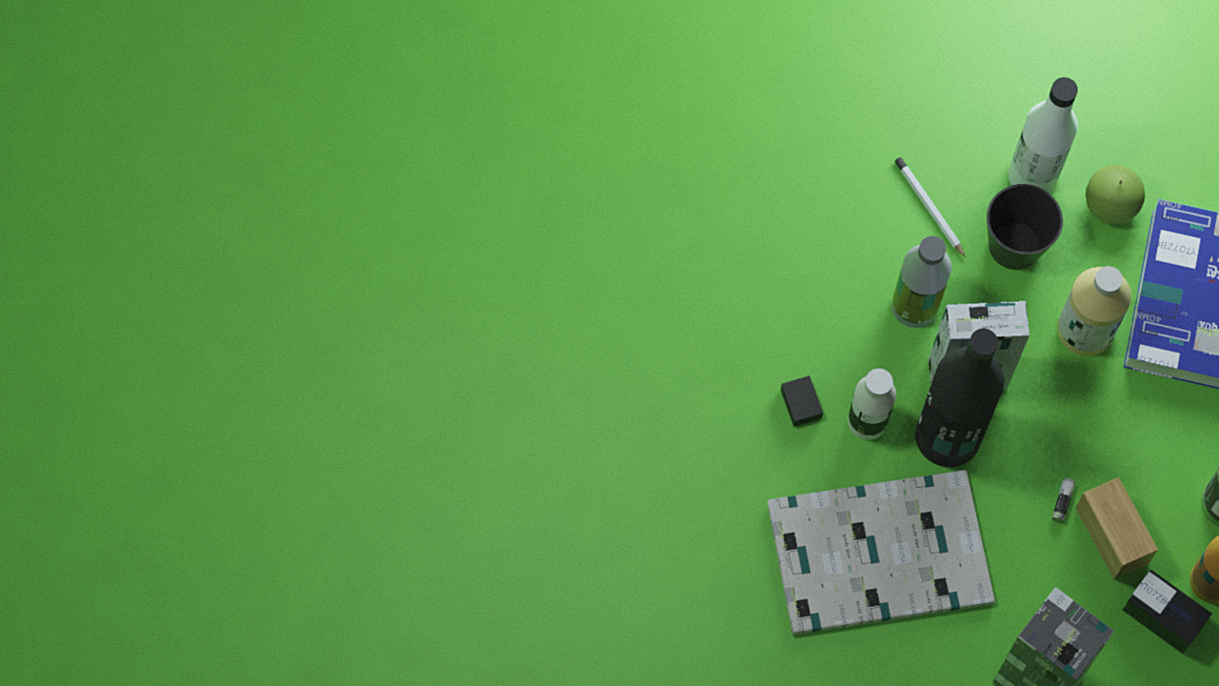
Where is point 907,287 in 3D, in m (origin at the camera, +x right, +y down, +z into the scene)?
(0.338, -0.063, 3.310)

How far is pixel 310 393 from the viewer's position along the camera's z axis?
3.358 meters

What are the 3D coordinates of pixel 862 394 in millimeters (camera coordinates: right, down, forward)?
(283, 58, 3258)

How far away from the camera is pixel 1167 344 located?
3.363 m

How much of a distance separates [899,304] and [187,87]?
0.892 metres

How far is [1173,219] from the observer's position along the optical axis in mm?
3421

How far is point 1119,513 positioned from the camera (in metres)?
3.265

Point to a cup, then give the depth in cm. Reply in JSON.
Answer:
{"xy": [1022, 225], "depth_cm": 344.6}

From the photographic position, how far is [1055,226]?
133.23 inches

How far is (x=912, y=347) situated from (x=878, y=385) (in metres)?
0.172

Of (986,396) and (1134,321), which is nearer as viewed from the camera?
(986,396)

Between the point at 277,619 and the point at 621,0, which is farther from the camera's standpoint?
the point at 621,0

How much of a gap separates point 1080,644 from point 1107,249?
0.578m

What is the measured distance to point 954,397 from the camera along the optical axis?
10.360 ft

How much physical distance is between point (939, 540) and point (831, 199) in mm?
440

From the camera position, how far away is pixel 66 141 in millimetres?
3468

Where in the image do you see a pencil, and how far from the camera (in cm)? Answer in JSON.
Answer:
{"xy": [929, 205], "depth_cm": 344.8}

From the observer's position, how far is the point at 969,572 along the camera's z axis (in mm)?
3281
